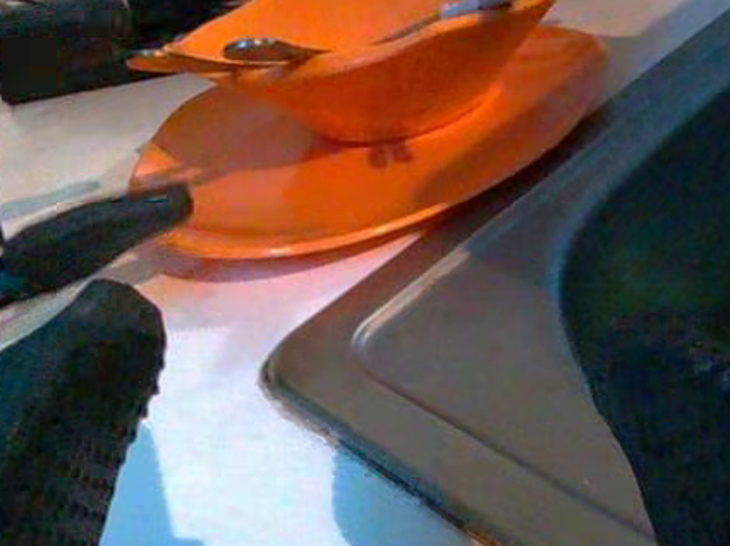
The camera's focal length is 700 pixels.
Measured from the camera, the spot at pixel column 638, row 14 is 0.382 m away.
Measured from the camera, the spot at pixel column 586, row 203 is 0.252 m away.
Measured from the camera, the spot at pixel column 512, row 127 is 0.292 m away.
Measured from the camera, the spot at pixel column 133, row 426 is 0.093 m away.
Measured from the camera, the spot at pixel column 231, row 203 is 0.307 m away.
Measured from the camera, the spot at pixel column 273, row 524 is 0.170 m away.
